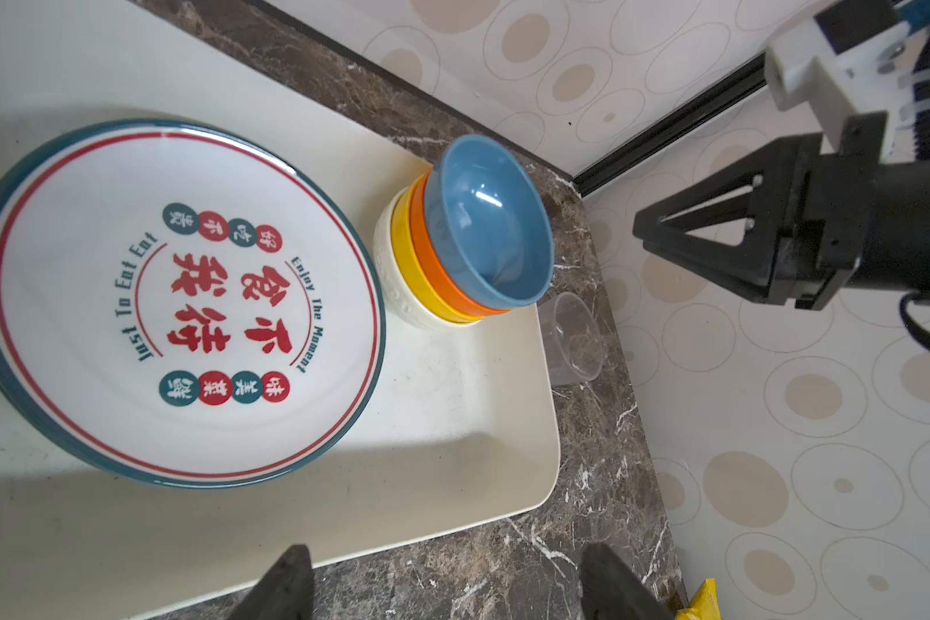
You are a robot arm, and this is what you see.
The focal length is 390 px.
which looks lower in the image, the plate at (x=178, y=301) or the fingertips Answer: The fingertips.
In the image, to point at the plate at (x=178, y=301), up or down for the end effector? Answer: up
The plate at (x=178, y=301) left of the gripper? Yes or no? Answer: Yes.
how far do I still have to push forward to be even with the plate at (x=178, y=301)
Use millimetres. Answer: 147
